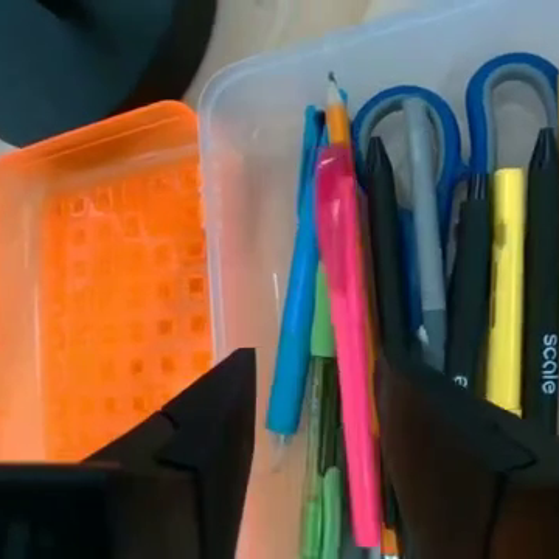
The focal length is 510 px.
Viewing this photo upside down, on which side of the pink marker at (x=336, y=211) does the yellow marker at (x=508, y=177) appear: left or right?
left
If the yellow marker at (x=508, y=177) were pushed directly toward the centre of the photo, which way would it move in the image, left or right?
left
